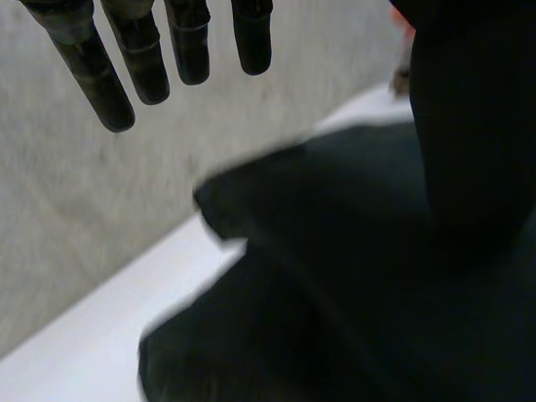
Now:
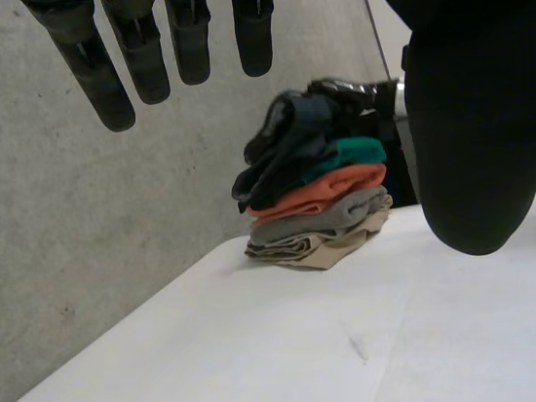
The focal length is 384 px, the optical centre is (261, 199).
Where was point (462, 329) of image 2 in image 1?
out of view
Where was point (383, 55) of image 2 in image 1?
out of view
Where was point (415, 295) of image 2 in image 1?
out of view
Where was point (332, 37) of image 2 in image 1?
out of view
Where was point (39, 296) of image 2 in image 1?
[161, 145]
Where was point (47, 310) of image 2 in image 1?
[170, 161]
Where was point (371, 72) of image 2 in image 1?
out of view
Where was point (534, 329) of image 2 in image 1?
out of view
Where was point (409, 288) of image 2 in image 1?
out of view
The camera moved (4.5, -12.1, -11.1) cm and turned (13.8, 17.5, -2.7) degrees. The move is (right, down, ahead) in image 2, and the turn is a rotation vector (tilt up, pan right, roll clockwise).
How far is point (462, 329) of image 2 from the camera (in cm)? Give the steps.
In image 1: out of view, so can't triangulate
Depth ≈ 36.9 cm
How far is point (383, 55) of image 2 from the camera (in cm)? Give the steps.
In image 1: out of view, so can't triangulate
Depth ≈ 242.8 cm
